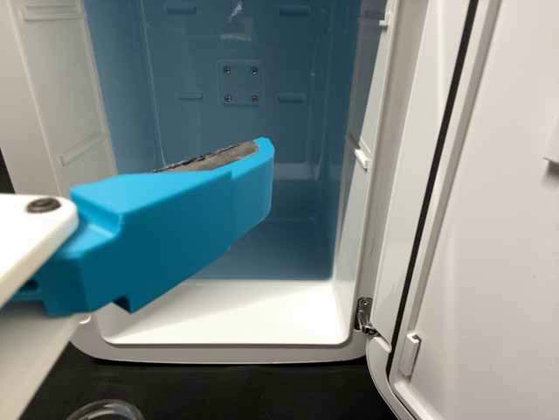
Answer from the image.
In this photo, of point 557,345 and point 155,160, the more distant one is point 155,160.
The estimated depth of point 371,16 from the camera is 0.252 m.
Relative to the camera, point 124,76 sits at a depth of 0.360 m.
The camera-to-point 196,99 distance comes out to 0.430 m.
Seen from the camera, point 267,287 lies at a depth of 0.385 m.
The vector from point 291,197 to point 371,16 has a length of 0.264 m.
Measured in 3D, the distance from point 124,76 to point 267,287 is 0.245 m.
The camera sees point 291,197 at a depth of 0.487 m.
